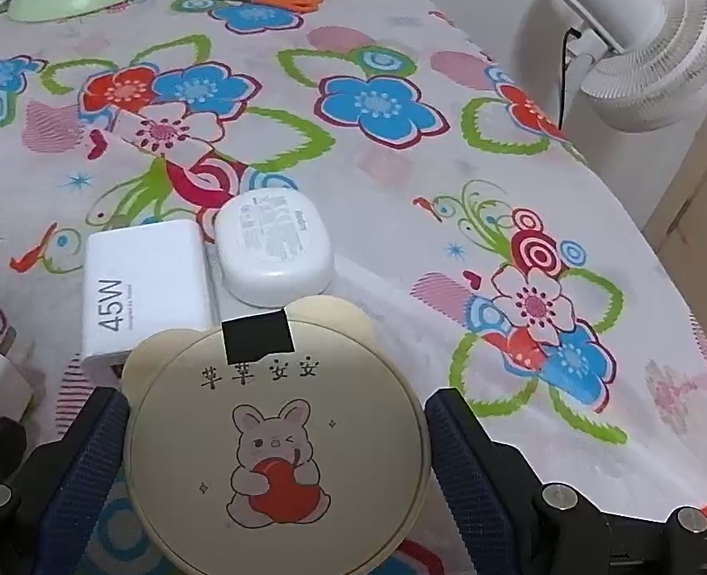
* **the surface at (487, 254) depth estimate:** 222 mm
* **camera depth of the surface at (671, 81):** 492 mm
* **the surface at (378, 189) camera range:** 240 mm
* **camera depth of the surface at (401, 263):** 212 mm
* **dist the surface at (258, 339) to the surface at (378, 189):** 134 mm
